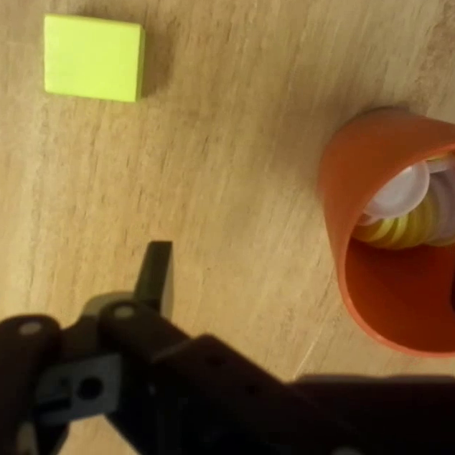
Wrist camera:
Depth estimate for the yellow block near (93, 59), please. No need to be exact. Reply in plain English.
Relative to the camera, the yellow block near (93, 59) sits at a depth of 192 mm.

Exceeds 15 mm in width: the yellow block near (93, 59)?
yes

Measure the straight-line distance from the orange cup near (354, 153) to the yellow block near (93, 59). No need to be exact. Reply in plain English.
The straight-line distance between the orange cup near (354, 153) and the yellow block near (93, 59) is 101 mm.

